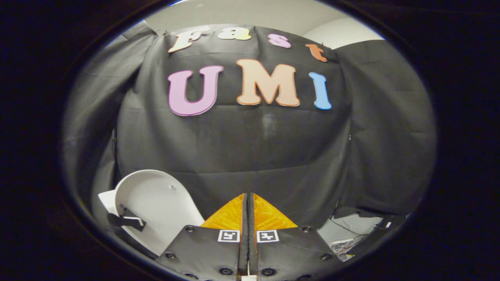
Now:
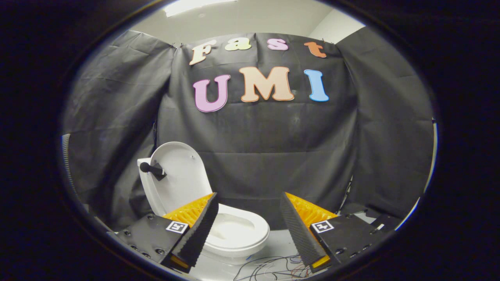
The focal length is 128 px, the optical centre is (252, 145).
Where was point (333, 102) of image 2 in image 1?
[333, 110]
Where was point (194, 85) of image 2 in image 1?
[170, 77]
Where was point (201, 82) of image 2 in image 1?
[180, 73]
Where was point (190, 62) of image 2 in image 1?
[170, 49]
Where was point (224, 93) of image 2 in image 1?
[213, 90]
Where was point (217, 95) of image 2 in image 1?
[202, 93]
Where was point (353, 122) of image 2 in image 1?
[347, 131]
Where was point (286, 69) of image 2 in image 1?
[293, 69]
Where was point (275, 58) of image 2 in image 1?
[277, 55]
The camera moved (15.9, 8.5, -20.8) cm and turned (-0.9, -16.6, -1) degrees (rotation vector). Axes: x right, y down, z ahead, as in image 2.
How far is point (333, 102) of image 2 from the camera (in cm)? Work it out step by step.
Same point in image 1: (333, 110)
Lens distortion: too large to triangulate
Depth by eye ≈ 72.4 cm
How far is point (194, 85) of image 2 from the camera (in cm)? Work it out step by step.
Same point in image 1: (170, 77)
Lens distortion: too large to triangulate
Depth by eye ≈ 80.6 cm
